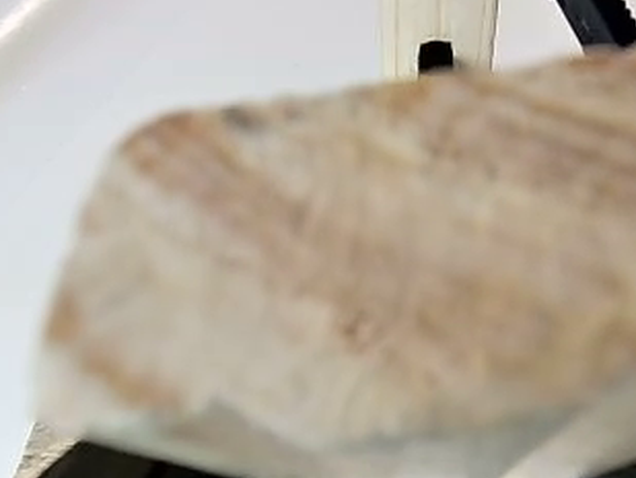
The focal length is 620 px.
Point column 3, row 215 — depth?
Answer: around 0.419 m
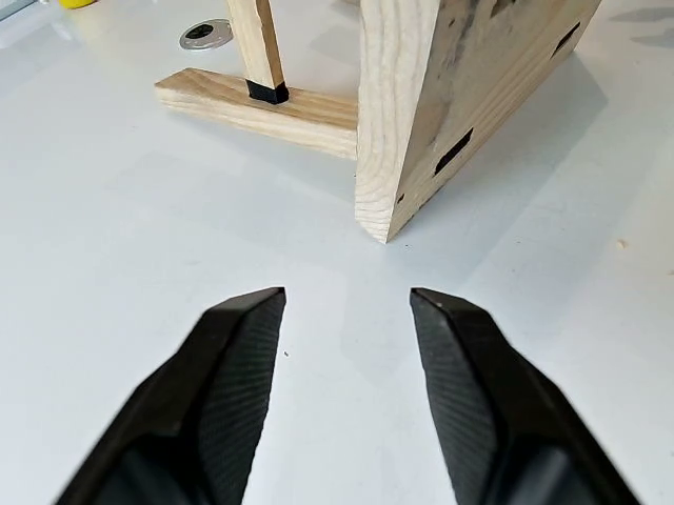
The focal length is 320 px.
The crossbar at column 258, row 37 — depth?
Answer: around 0.191 m
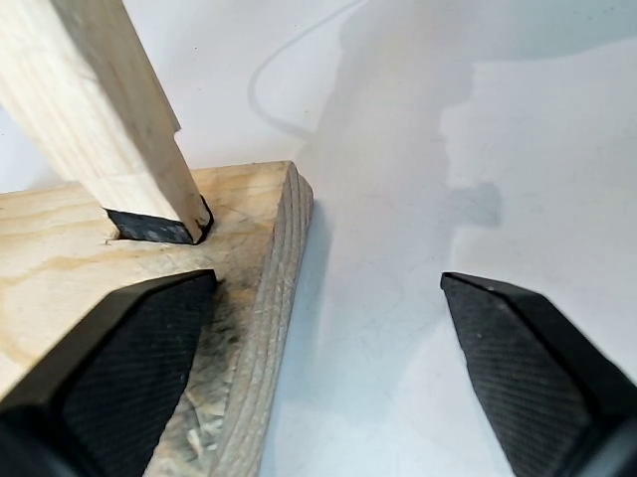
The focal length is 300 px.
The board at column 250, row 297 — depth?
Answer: around 0.095 m
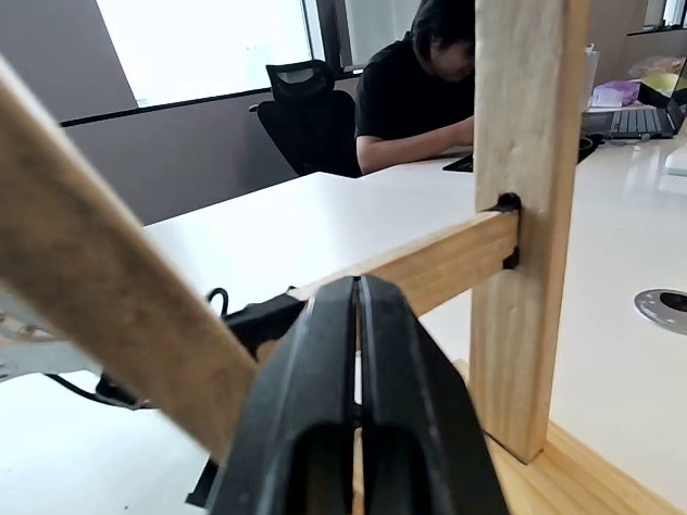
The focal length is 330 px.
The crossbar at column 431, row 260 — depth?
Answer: around 0.121 m
